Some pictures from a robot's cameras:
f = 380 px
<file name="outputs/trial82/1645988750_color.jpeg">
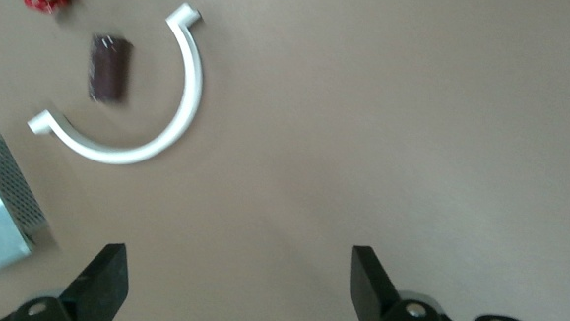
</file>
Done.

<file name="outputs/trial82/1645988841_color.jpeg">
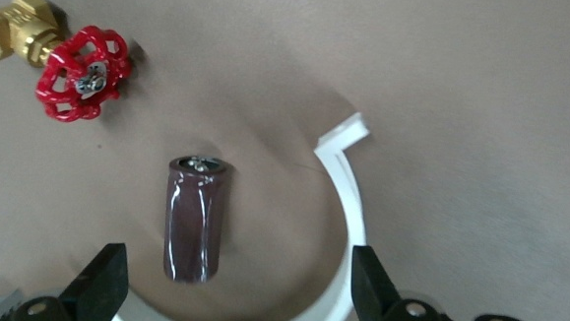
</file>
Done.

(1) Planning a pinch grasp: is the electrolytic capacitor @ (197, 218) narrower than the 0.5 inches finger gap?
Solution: no
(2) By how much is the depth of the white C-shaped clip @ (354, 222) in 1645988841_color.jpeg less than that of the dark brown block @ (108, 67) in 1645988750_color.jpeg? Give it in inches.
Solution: 7
